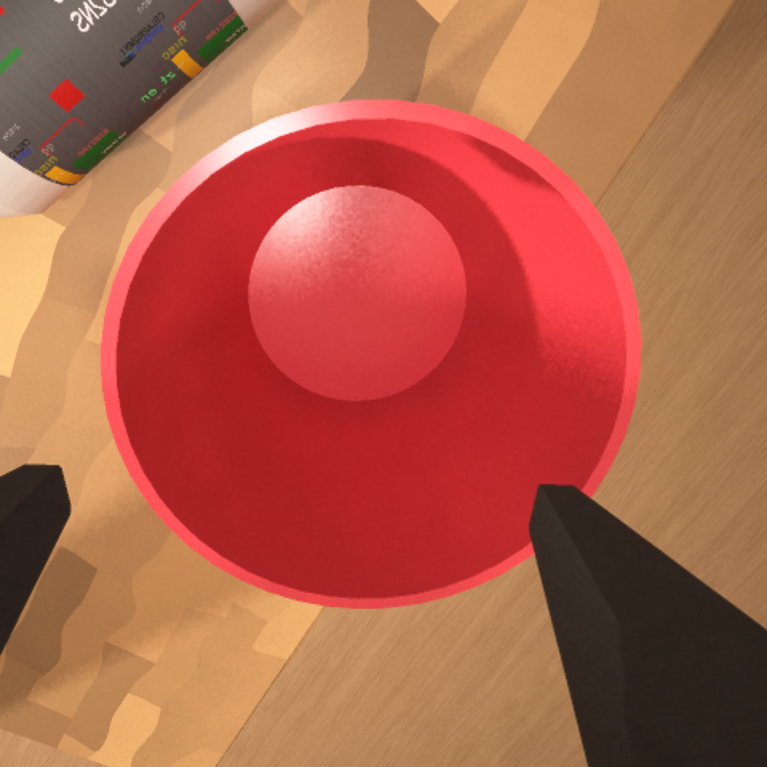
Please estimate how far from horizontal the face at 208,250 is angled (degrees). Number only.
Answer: 80
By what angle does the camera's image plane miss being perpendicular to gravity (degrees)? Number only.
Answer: 21
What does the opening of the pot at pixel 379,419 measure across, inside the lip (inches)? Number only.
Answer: 5.1
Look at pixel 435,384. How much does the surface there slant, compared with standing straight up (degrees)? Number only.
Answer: 14
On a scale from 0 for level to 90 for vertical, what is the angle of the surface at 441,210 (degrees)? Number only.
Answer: 76
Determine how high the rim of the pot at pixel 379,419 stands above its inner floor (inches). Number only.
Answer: 4.2
